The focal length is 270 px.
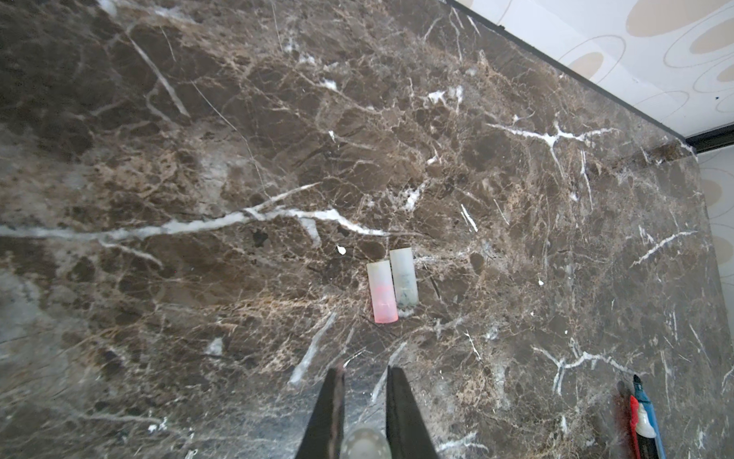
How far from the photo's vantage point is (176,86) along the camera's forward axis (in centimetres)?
14.2

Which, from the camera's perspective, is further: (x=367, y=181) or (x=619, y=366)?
(x=619, y=366)

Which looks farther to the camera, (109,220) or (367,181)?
(367,181)

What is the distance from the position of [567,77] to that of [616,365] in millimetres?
324

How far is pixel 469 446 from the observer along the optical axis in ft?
0.649

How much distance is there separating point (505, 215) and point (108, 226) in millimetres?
279

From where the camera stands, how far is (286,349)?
0.490ft

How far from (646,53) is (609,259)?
0.277 metres

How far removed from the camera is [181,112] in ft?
0.464

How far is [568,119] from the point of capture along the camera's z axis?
0.326 meters

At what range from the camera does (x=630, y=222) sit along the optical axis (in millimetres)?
366

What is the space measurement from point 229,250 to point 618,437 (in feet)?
1.367

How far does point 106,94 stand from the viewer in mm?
128

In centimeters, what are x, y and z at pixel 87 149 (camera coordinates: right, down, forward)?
(-12.9, -3.5, 12.2)

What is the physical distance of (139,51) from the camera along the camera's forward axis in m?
0.137

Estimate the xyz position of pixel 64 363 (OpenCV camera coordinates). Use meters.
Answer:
(-0.127, 0.053, 0.110)

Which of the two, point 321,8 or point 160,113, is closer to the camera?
point 160,113
